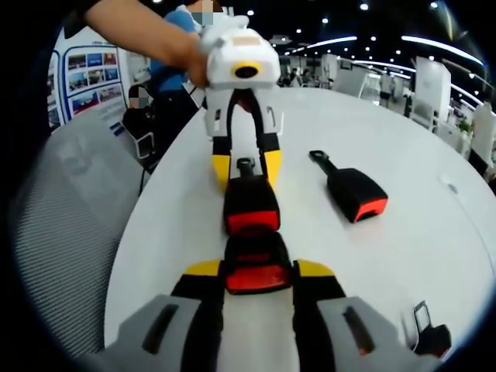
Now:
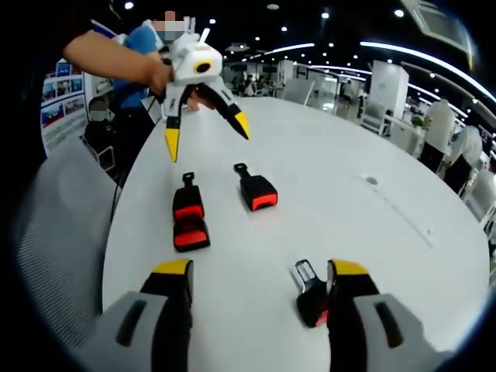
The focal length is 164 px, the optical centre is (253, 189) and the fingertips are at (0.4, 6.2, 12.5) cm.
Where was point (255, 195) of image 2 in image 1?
[360, 200]
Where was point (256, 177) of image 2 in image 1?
[348, 171]
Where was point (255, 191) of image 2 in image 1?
[359, 194]
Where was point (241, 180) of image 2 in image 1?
[327, 174]
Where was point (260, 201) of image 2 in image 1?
[367, 208]
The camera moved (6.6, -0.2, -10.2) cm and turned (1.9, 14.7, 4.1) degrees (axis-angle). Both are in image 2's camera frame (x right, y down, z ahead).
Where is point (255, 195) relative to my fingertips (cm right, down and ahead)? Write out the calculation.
Same point in image 1: (360, 200)
Lens distortion: too large to triangulate
Estimated depth ≈ 25.8 cm
Right of the camera = (x − centre x) × depth / focal length = (255 − 253) × 25.8 / 164 = 0.3 cm
Down from the camera = (y − centre y) × depth / focal length = (195 − 189) × 25.8 / 164 = 0.9 cm
From the fingertips = (right, down, depth) − fingertips = (0.3, 0.9, 25.8) − (0.4, 6.2, 12.5) = (-0.1, -5.3, 13.3) cm
Would closing now pinch that exact spot? no
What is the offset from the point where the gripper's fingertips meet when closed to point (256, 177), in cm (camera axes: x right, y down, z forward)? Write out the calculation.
Same point in image 1: (348, 171)
Lens distortion: too large to triangulate
Estimated depth ≈ 30.5 cm
Right of the camera ≈ 0.6 cm
Down from the camera ≈ -2.4 cm
From the fingertips = (right, down, depth) − fingertips = (0.6, -2.4, 30.5) − (0.4, 6.2, 12.5) = (0.2, -8.6, 18.0) cm
Would closing now pinch that exact spot? no
